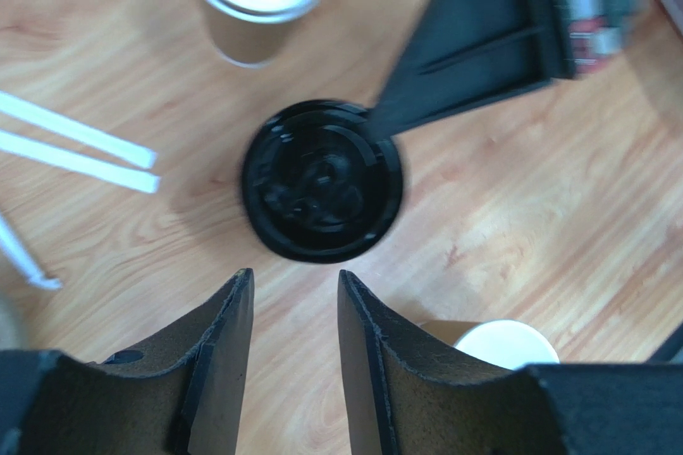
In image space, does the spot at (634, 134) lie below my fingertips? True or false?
false
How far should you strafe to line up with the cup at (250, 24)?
0.029 m left
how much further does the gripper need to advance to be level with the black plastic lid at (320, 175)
about 0.077 m
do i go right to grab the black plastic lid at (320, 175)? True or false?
true
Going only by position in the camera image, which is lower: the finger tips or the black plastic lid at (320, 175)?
the finger tips
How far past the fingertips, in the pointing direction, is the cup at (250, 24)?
about 0.175 m
